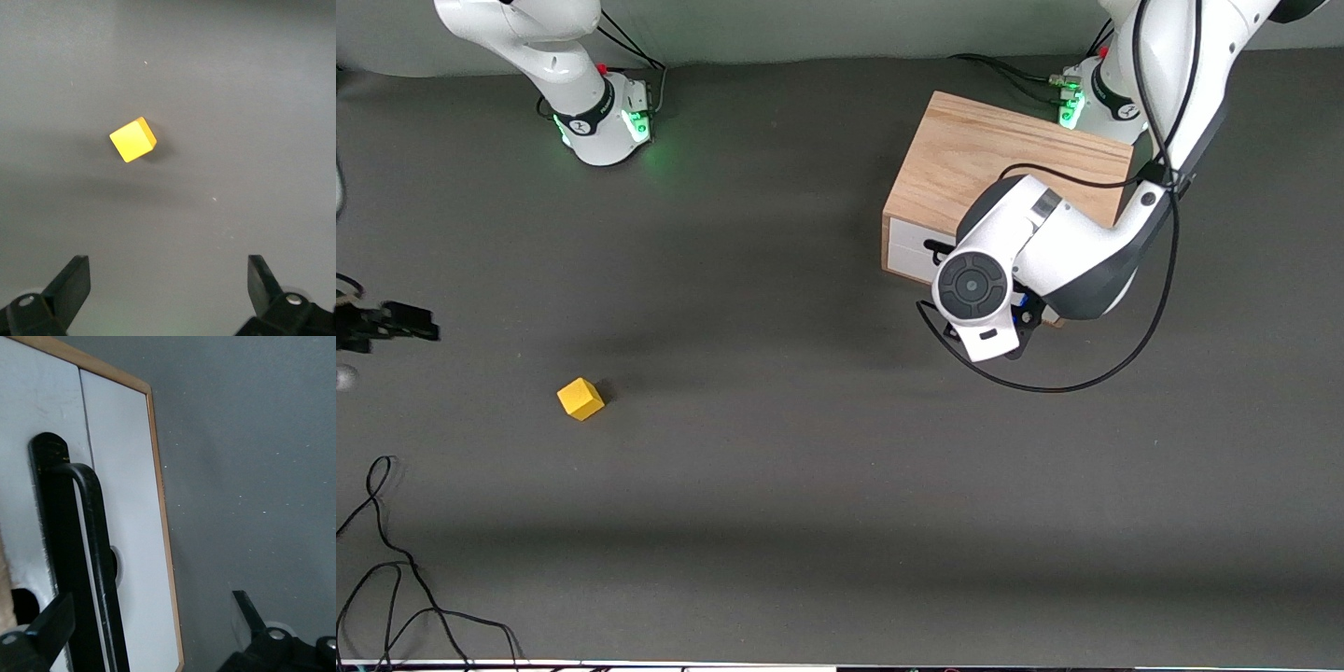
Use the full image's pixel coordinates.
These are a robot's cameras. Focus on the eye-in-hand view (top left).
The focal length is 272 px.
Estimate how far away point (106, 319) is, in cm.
58.5
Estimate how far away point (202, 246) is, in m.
0.52
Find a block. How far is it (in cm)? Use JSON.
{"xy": [132, 139], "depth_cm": 41.0}
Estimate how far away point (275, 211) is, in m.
0.49
